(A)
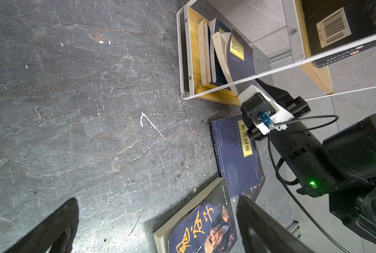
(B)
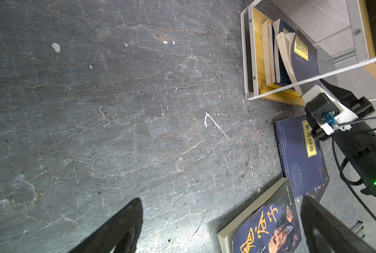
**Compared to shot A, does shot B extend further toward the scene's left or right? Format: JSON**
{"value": "left"}

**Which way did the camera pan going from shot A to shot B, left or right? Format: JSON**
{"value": "left"}

